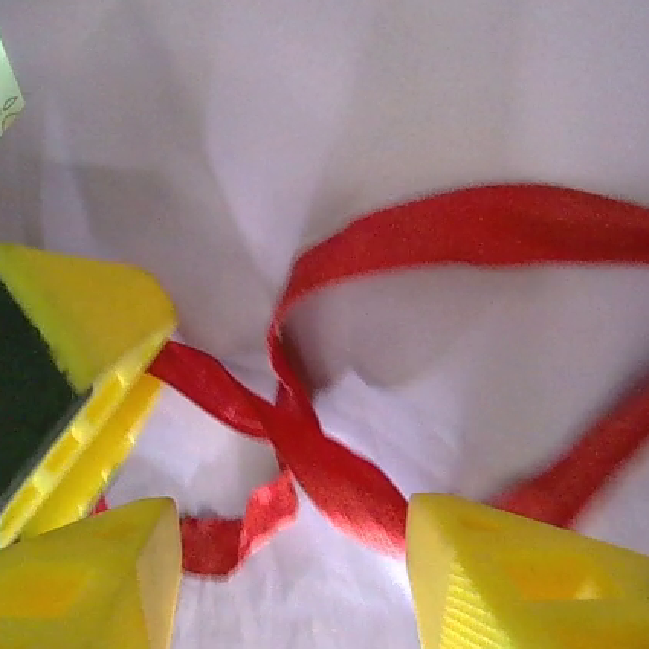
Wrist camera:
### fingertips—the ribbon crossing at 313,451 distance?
Approximately 64 mm.

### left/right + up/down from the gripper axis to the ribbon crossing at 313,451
6 mm right, 31 mm down.

